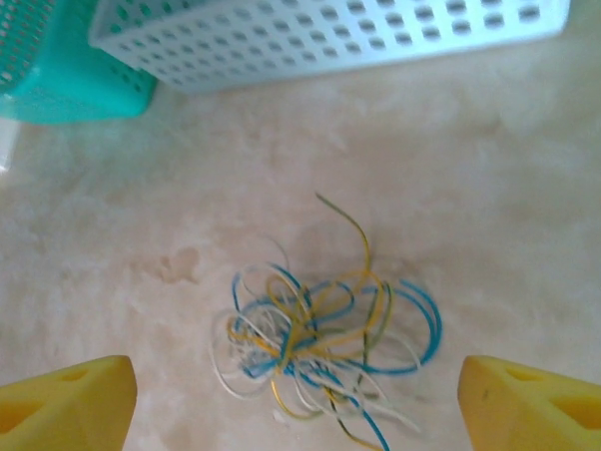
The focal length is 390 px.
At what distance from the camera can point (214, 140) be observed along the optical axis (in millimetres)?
302

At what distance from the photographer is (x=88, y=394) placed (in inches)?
2.88

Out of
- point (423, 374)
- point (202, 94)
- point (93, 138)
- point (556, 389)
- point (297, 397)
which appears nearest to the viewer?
point (556, 389)

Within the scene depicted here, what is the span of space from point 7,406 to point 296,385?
0.166m

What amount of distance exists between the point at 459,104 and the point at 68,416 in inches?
8.54

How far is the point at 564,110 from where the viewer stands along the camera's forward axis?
18.7 centimetres

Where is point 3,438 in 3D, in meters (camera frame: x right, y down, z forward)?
(-0.044, 0.032, 0.058)

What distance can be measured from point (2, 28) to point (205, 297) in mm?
405

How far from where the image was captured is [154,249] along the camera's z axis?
1.000 ft

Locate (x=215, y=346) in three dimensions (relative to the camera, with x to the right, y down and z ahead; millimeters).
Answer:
(-55, 79, 253)

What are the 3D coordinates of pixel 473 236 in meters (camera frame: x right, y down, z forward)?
(0.085, 0.006, 0.193)

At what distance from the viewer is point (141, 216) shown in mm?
324

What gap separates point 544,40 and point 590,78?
0.031 m

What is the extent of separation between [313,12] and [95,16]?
170mm

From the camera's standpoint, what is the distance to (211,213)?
285 millimetres

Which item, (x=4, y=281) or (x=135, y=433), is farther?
(x=4, y=281)

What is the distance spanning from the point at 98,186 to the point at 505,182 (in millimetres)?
340

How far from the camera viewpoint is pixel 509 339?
17.4 centimetres

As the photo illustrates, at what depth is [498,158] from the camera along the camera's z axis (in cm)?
19.6

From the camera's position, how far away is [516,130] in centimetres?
19.5

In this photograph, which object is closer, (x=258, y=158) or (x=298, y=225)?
(x=298, y=225)

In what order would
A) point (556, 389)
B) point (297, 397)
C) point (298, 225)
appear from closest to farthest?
point (556, 389) → point (297, 397) → point (298, 225)
